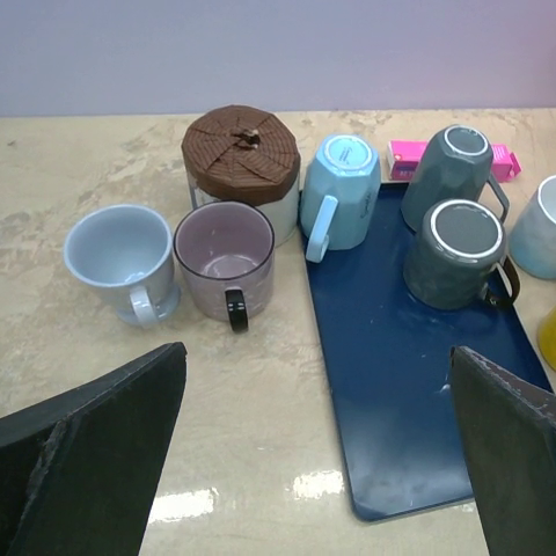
If the image were wrongly displayed as its mirror image, which way would one look from the dark grey mug at (458,248) to find the light blue mug at (342,178), left or right? Answer: Right.
In the camera's image, would moving the dark grey mug at (458,248) straight to the left head it toward the light blue mug at (342,178)? Answer: Yes.
